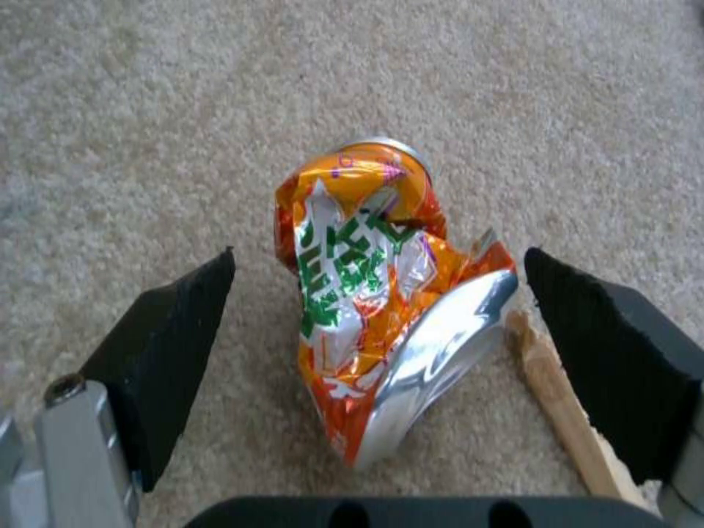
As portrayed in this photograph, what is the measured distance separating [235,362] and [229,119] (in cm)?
10.0

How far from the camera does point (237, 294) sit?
14.9cm

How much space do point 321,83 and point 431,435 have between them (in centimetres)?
15.7

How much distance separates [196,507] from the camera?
0.379 ft

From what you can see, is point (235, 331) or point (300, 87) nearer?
point (235, 331)

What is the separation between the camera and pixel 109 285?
0.139 m

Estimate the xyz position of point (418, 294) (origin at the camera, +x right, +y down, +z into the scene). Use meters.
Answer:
(0.020, 0.007, 0.115)

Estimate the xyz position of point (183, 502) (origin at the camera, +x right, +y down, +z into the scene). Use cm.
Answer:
(-5.7, 5.9, 11.6)

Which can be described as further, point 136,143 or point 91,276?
point 136,143

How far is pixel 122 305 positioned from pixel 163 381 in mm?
77

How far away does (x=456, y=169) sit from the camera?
0.666 feet

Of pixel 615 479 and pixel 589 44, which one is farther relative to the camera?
pixel 589 44

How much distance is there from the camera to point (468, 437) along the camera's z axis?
0.141 metres

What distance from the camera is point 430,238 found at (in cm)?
12.2

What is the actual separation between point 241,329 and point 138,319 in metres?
0.064

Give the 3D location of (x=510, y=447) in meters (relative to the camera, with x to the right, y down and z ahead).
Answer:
(0.063, 0.056, 0.143)

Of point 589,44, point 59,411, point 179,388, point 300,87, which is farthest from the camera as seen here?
point 589,44

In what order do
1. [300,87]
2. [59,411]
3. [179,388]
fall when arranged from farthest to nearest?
1. [300,87]
2. [179,388]
3. [59,411]

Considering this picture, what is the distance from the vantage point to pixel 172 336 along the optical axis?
0.082 m

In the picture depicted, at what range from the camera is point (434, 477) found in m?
0.133

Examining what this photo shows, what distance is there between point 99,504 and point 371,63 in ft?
0.718

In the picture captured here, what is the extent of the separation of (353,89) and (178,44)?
0.102m

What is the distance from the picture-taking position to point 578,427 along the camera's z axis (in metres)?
0.137
